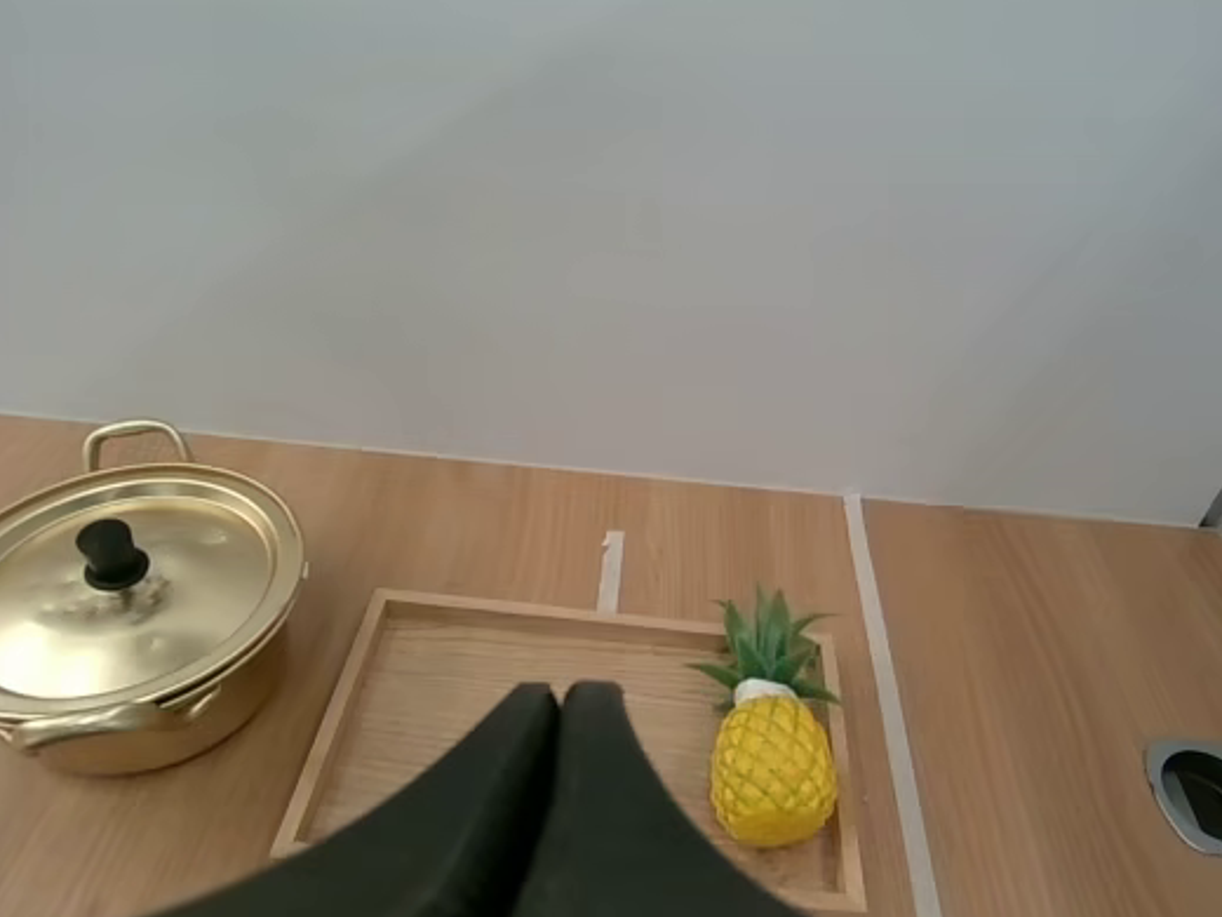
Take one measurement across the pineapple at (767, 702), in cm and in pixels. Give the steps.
True size ≈ 12.1 cm
Opposite edges: (756, 610), (786, 844)
Size in the image = √((786 - 756)² + (844 - 610)²) = 236 px
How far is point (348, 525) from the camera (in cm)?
58.1
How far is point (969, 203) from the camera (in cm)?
50.9
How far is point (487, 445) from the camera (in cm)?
63.2
